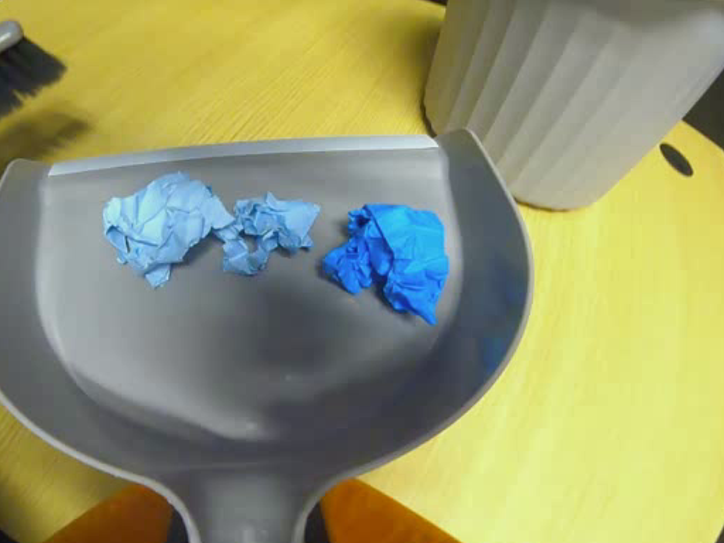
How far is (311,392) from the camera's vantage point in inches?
6.24

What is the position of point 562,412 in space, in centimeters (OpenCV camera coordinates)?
(10.4, 7.6, 20.1)

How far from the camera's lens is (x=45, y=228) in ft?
0.538

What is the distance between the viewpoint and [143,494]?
0.103 meters

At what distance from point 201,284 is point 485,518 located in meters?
0.171

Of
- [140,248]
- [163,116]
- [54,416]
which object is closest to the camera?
[54,416]

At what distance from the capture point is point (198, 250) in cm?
17.8

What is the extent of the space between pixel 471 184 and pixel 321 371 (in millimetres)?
106

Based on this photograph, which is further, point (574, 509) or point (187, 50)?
point (187, 50)

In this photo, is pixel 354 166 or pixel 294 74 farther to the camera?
pixel 294 74

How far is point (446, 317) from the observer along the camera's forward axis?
7.01 inches

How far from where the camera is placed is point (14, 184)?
149 mm

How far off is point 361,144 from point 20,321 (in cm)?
16.4

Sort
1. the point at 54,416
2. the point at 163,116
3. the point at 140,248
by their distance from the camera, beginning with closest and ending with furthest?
1. the point at 54,416
2. the point at 140,248
3. the point at 163,116

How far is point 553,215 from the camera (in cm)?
26.4

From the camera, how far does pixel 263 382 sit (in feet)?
0.518

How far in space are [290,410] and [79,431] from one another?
0.240 feet

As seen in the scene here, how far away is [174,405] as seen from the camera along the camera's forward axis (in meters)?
0.146

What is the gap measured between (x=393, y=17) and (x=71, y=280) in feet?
1.214

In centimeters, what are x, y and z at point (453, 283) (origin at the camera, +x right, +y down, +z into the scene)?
(3.8, 0.6, 18.4)

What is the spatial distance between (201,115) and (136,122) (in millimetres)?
42

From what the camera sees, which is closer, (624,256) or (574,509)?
(574,509)

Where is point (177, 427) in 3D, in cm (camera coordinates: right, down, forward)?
(-6.2, 6.3, 14.0)
